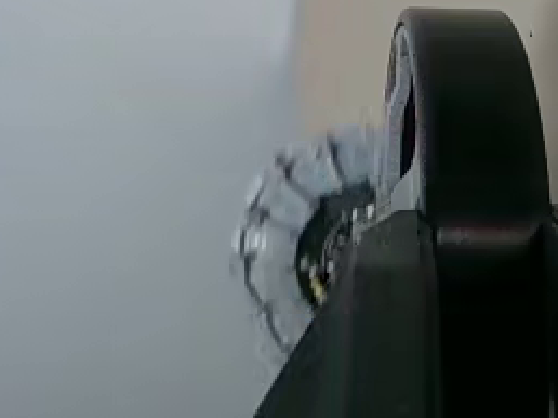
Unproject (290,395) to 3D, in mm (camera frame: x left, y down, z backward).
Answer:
(-1, 15, -71)

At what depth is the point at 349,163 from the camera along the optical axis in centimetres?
23.9

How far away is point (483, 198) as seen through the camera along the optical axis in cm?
9.0

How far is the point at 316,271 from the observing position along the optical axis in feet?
0.86

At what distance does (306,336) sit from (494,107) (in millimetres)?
38

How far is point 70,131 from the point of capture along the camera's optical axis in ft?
2.99

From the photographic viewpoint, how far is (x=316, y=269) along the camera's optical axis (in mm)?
261

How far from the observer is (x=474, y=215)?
9.0 cm

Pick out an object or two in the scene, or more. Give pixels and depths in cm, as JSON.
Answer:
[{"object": "lid", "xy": [295, 237], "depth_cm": 25.7}, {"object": "rotor", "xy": [466, 185], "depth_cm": 9.1}]

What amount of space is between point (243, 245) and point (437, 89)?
17.1cm

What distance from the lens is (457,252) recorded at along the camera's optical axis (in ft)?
0.29

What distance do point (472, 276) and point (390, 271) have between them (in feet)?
0.05

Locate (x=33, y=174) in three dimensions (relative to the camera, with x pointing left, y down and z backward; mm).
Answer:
(258, -39, -949)

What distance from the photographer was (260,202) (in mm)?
254
